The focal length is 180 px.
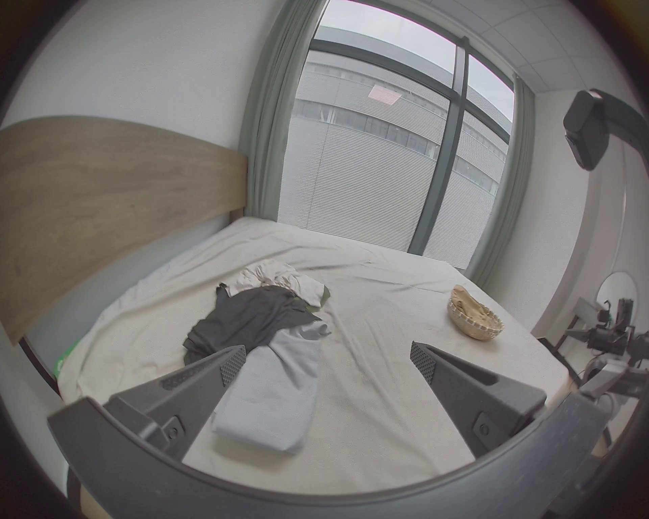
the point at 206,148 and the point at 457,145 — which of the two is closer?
the point at 206,148

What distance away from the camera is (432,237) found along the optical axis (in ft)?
4.987

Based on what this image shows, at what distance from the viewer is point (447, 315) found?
65.8 cm

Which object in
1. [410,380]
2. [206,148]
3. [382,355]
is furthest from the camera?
[206,148]

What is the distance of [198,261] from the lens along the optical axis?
59.9 cm

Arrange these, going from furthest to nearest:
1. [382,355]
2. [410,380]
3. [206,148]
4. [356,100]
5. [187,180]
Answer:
[356,100] → [206,148] → [187,180] → [382,355] → [410,380]

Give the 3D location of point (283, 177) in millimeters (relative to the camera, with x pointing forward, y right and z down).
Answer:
(1348, -339, -686)

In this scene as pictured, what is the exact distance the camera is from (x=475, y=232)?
1512 mm

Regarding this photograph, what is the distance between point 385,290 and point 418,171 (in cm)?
129.0

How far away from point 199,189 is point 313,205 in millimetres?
923

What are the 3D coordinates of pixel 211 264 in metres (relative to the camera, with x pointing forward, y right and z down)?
(0.607, -0.438, 0.017)

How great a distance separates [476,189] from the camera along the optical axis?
1338mm

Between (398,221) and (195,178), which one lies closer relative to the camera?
(195,178)

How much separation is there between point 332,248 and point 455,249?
1.419 metres

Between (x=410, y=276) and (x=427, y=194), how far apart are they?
1.005 m

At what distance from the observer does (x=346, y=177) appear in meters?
1.386

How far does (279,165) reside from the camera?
1.187 meters

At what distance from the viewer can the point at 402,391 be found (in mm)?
329

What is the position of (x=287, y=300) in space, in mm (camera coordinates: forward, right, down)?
(489, -104, 117)

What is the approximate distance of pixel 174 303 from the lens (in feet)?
1.265

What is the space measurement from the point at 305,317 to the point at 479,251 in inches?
78.24

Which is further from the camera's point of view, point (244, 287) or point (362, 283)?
point (362, 283)

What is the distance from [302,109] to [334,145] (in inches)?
15.95
